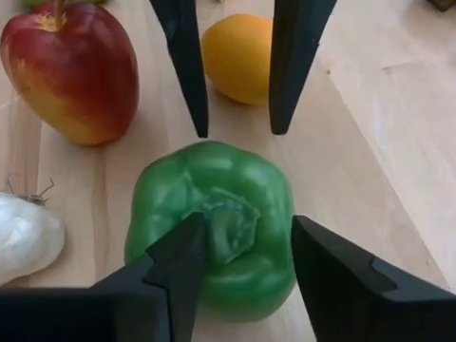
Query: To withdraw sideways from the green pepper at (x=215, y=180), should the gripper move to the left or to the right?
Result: right
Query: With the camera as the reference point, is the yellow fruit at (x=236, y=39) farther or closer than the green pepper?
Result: farther
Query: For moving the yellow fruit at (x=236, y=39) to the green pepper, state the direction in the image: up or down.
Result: down
